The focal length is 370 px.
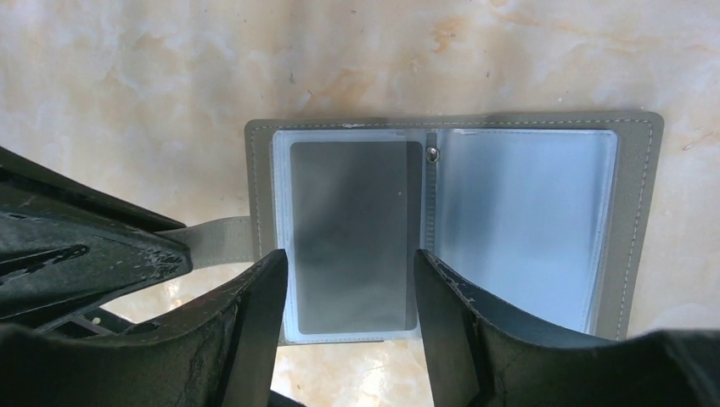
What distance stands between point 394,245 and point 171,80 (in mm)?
147

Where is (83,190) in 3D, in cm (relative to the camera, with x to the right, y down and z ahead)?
(-9.9, -0.6, 13.0)

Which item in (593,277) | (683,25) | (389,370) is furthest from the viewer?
(389,370)

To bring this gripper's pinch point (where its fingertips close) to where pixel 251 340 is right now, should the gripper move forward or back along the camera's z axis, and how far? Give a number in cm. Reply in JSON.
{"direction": "back", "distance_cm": 5.2}

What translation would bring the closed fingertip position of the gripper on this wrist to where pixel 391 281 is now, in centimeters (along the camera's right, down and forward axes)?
(1.7, 1.2, 0.9)

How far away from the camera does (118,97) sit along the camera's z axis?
0.207 metres

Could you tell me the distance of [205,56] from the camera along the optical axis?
184 mm

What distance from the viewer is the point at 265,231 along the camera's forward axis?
16.1 centimetres

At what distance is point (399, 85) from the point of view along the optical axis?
0.158m

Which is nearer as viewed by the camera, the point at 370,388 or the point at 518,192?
the point at 518,192

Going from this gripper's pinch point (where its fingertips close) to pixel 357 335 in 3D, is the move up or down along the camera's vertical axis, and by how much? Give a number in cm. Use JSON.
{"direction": "down", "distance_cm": 3.7}

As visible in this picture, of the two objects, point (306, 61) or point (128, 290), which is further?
point (306, 61)

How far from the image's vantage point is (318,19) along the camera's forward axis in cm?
16.3

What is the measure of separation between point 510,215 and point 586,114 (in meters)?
0.048

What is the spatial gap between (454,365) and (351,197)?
7.9cm

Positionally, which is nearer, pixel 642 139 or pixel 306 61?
pixel 642 139

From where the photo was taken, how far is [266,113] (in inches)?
7.11

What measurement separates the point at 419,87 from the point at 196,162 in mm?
126

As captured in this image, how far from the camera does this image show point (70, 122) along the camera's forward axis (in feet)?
0.731

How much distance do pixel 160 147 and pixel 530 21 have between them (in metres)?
0.193

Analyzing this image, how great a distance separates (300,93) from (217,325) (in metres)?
0.124

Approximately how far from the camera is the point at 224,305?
86 millimetres

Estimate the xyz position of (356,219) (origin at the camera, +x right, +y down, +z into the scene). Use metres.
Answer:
(-0.002, 0.005, 0.152)

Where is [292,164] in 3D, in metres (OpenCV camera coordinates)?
(-0.027, -0.017, 0.148)

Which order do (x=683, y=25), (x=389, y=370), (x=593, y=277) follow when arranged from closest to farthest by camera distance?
(x=683, y=25), (x=593, y=277), (x=389, y=370)

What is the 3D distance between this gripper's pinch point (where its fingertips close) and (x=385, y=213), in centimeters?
2.3

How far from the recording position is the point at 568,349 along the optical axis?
0.138ft
